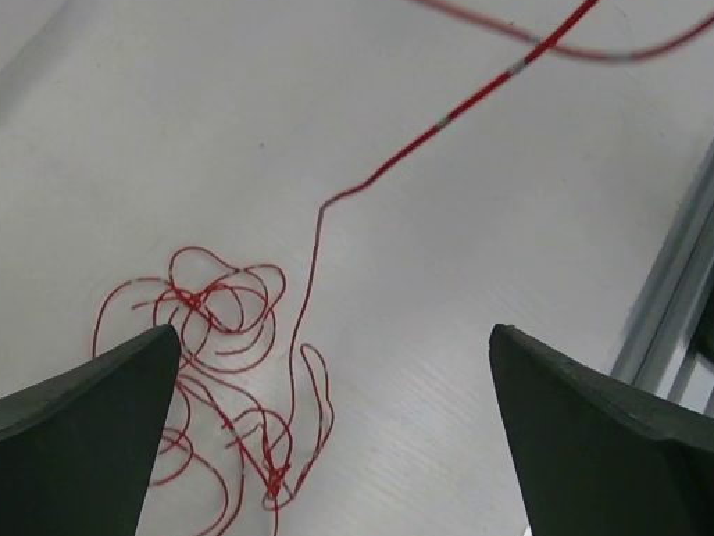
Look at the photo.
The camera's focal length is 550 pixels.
1. Determine the distance from pixel 593,463 to the white table at pixel 447,353.
Approximately 23.7 cm
2. How much distance lies between pixel 10,238 and pixel 25,522, point to point?
Approximately 23.9 cm
3. For this image, determine the depth of pixel 593,463.
Approximately 9.1 cm
4. In this image, which is closer: the white table at pixel 447,353 or pixel 25,522?
Pixel 25,522
5. i need the depth for pixel 10,238
Approximately 27.0 cm
6. Is the camera closer to pixel 152,342 than to pixel 54,202?
Yes
7. Range to pixel 416,185?
Approximately 34.6 cm
